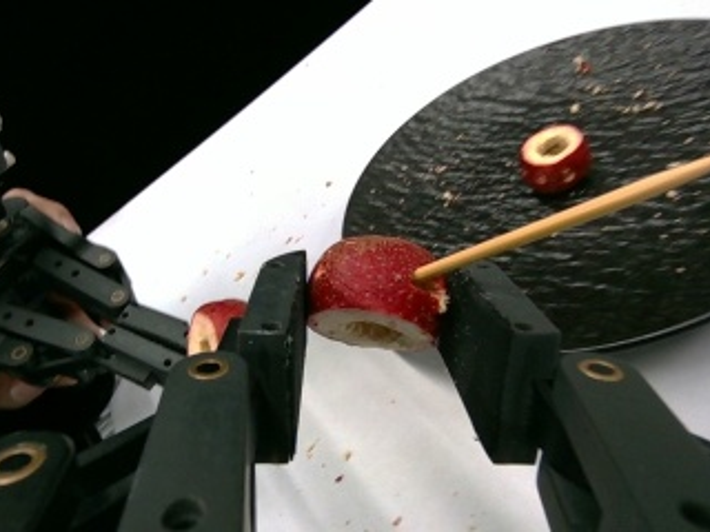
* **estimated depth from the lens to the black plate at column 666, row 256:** 7 inches.
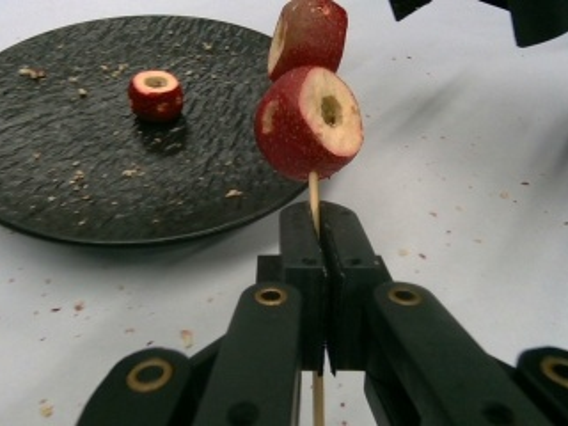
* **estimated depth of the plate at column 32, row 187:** 7 inches.
